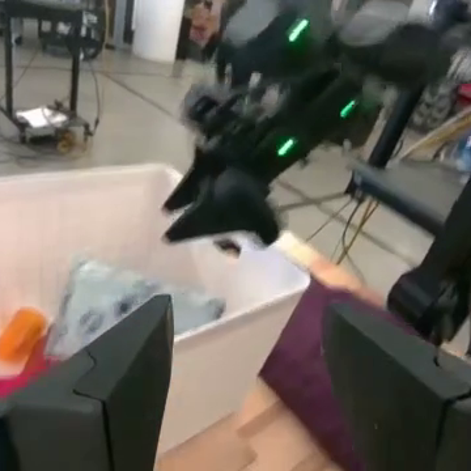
1. Longest side of the small orange vial — how long? [m] Roughly is fine.
I'd put the small orange vial at 0.07 meters.
2. Could a parallel gripper set to 0.03 meters close around the small orange vial? Yes or no?
No
